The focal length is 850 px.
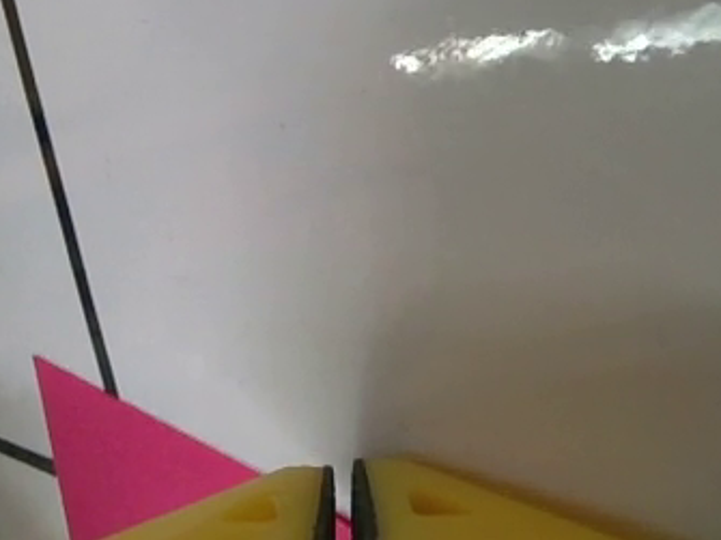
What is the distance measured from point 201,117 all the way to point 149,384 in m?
0.046

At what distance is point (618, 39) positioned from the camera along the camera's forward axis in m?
0.063

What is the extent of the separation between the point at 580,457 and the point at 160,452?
71 millimetres

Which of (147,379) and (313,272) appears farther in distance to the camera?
(147,379)

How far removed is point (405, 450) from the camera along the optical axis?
9.4 centimetres

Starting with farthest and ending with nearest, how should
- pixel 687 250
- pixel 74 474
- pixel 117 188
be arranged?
pixel 74 474, pixel 117 188, pixel 687 250

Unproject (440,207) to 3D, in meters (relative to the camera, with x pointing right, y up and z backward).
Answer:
(0.007, 0.006, -0.079)

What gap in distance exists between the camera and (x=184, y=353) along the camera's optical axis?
116 millimetres

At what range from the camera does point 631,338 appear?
7.1 cm

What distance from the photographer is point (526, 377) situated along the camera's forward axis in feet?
0.261

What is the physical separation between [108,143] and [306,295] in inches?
1.46

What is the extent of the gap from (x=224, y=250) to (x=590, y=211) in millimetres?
48

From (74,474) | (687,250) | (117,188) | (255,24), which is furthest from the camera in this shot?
(74,474)

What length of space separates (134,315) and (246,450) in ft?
0.083

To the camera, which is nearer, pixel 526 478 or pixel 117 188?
pixel 526 478

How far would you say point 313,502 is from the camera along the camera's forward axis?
81 millimetres

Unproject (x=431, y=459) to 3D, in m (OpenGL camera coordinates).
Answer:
(0.007, -0.020, -0.091)

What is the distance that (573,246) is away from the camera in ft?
0.235

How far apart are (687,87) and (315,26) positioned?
36 mm

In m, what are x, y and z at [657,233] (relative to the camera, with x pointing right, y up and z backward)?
(0.023, 0.003, -0.066)

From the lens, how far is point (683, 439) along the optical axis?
0.235 feet

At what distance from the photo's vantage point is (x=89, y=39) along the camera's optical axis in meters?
0.106

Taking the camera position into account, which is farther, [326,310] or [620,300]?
[326,310]
